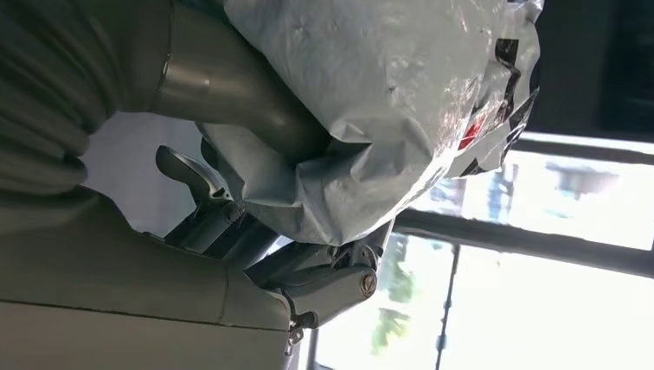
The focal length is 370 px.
Point [565, 3] is how far from the camera? In cm, please. Tell me briefly.
=> 27.9 centimetres, roughly.
Roughly how far is point [625, 125] from point [600, 38] in the actual scene? In cm, please. Answer in a sentence.
=> My estimate is 6.8 centimetres.
Give me the range from the camera to point [576, 79]. In cm, please. Tell me briefly.
=> Roughly 27.9 centimetres.
From the camera, how far is point [556, 104]? In cm, please. Tell me briefly.
=> Depth: 28.4 centimetres.
Estimate the distance between the camera and point [625, 125]. In cm, please. Tell me briefly.
=> Around 27.0 centimetres.
Checking: how far is point [610, 25] from my camera right now? In cm, please. Tell me briefly.
=> Somewhere near 27.0 centimetres.
Camera distance of point [594, 131]? In cm, please. Tell me briefly.
=> Around 27.8 centimetres.
Let me know the depth of point [600, 38]. In cm, please. Tell me briefly.
=> 27.2 centimetres.
